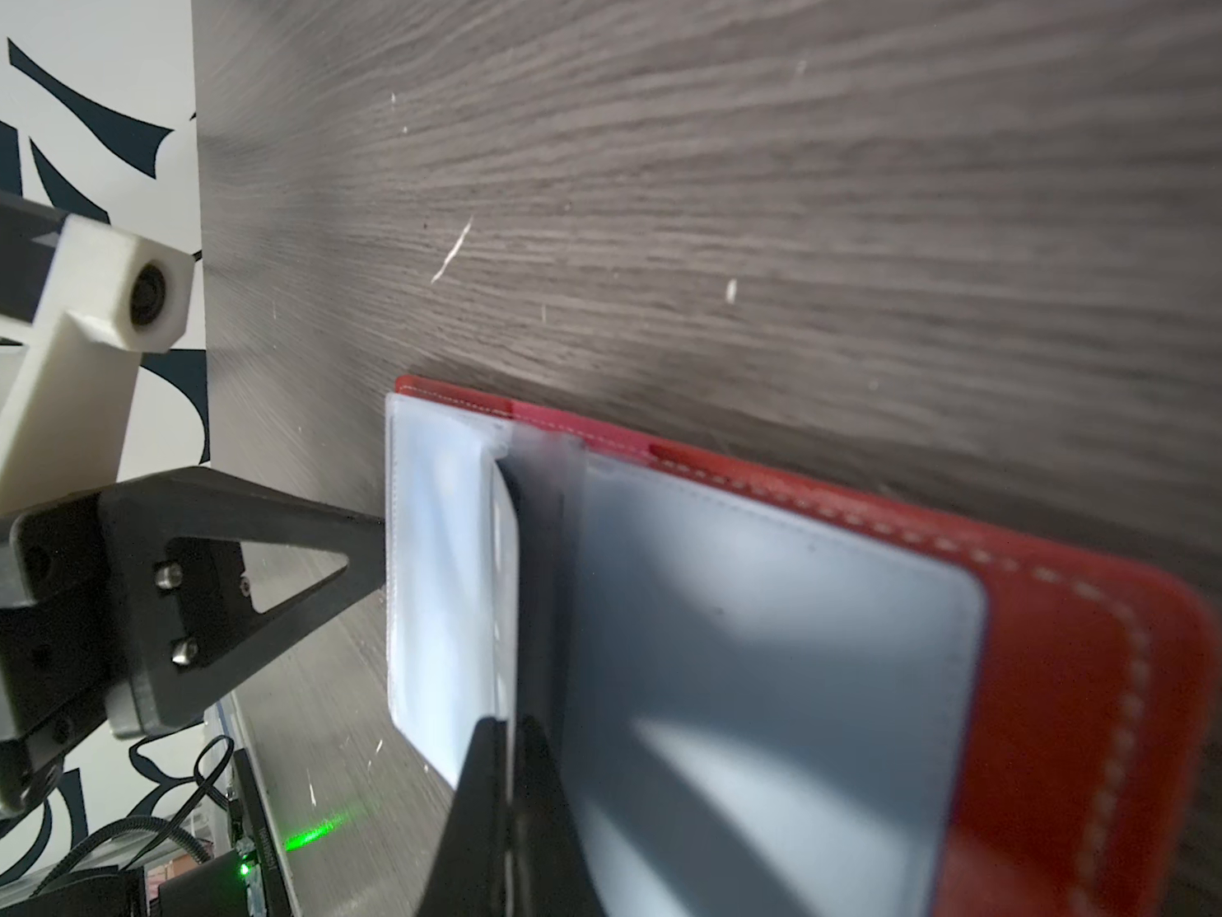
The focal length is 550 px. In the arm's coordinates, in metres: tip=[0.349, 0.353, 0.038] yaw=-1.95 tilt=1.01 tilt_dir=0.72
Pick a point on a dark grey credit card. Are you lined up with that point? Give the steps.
Dark grey credit card: pixel (533, 596)
Where the gripper would land if lowered straight down: (593, 715)
Gap right in the image ~ -0.016 m
Gap up in the image ~ 0.017 m
Image right, in the arm's axes = (cos(yaw), sin(yaw)) = (cos(-1.95), sin(-1.95)) = (-0.370, -0.929)
Image up, in the arm's axes = (-sin(yaw), cos(yaw)) = (0.929, -0.370)
Move = gap right * image right + gap up * image up = -0.016 * (-0.370, -0.929) + 0.017 * (0.929, -0.370) = (0.022, 0.009) m
Goal = tip + move = (0.349, 0.353) + (0.022, 0.009) = (0.371, 0.362) m
Length of the move = sqrt(0.022**2 + 0.009**2) = 0.024 m
Lined up (within 0.02 m)? 0.024 >= 0.02, so no
